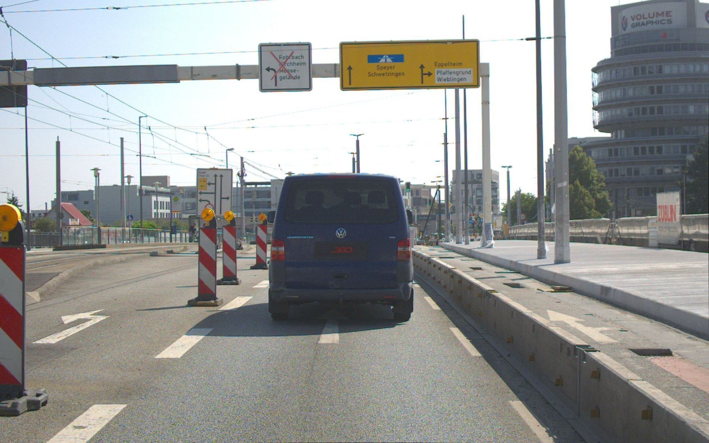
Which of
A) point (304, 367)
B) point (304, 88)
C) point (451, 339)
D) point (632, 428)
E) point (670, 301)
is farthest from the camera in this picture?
point (304, 88)

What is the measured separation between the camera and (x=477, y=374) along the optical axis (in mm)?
11407

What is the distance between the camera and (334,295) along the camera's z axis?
15.3m

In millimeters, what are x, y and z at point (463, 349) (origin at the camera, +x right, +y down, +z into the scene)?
(1192, 1398, 13478)

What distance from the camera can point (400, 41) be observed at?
52.6 m

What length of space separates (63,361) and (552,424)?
17.3 feet

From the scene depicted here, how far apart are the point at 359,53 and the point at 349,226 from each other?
3790cm

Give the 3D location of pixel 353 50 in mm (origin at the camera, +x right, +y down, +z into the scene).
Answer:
(40, -6879, 52654)

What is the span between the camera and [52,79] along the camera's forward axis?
53225mm

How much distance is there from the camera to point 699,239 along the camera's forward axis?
4024cm

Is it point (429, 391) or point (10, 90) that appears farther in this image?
point (10, 90)

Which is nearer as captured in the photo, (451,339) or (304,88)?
(451,339)

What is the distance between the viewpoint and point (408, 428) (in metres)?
8.67

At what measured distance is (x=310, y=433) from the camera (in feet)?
27.6

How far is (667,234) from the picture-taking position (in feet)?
146

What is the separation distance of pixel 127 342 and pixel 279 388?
3.85m

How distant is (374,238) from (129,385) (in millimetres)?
5375

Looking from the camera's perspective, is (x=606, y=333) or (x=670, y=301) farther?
(x=670, y=301)

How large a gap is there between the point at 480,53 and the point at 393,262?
38068 mm

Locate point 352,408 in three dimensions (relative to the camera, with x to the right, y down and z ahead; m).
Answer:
(0.00, 1.43, 9.50)

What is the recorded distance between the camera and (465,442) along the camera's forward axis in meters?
8.15

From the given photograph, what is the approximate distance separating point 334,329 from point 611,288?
805 centimetres

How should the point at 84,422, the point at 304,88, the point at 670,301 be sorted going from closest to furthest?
the point at 84,422 → the point at 670,301 → the point at 304,88
